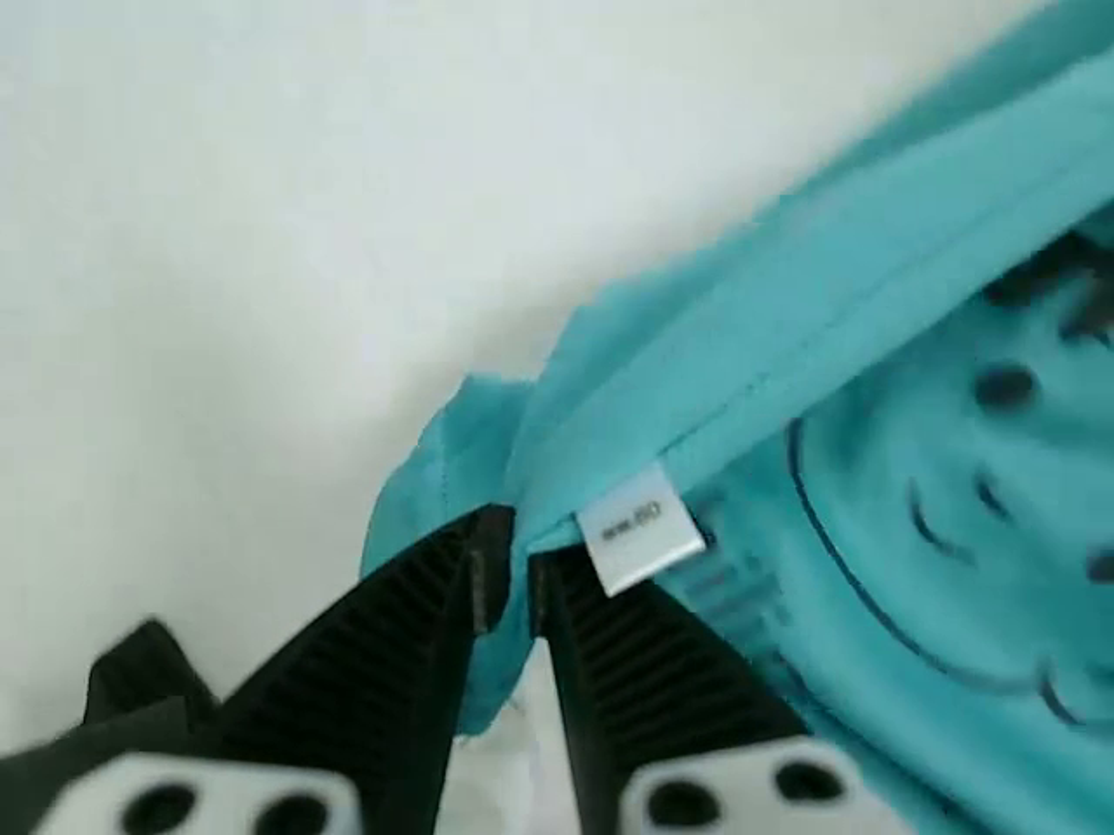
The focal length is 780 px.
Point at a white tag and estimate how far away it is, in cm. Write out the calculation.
Pixel: (637, 531)
Edges: (588, 553), (683, 505)
Size in pixels = √((683 − 588)² + (553 − 505)²) = 106 px
Actual size ≈ 1.5 cm
Distance from the camera = focal length × actual size ÷ size in pixels = 780 × 1.5 ÷ 106 = 11.0 cm
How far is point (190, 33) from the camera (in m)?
0.225
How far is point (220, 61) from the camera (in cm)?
22.3
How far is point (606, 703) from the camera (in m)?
0.088
